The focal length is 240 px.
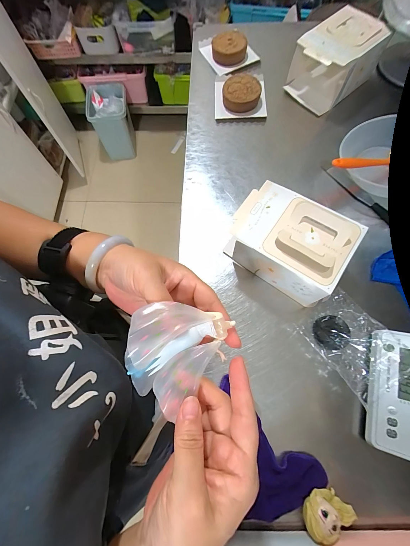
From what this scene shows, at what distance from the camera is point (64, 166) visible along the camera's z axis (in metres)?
1.514

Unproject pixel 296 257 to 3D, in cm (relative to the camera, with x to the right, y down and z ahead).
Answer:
(14.8, -2.4, 40.2)

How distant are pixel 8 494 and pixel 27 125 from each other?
1923mm

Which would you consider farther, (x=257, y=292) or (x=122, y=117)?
(x=122, y=117)

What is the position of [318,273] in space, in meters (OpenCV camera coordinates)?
(0.178, 0.001, 0.393)

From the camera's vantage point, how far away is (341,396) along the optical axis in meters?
0.443

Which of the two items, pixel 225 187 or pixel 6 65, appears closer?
pixel 225 187

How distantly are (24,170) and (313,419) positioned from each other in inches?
67.01

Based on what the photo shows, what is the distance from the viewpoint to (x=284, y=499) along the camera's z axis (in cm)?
37.6

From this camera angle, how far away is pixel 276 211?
434mm

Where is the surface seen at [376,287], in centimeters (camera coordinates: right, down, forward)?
(33.6, 2.8, 49.4)

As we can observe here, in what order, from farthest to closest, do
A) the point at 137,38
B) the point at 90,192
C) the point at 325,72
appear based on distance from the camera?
the point at 90,192 → the point at 137,38 → the point at 325,72

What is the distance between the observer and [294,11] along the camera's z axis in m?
1.059

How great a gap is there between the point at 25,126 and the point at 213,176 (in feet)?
5.058

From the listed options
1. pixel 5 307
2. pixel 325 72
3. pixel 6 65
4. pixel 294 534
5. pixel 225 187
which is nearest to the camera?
pixel 5 307

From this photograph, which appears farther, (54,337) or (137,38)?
(137,38)

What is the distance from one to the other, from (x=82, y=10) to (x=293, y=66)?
4.374 ft

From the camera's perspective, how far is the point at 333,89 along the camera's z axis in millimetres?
686

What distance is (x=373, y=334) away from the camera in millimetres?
441

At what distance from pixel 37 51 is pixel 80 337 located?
1.891 m

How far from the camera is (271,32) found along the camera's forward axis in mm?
750

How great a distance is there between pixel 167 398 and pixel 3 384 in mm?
106

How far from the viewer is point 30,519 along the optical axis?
0.121 m
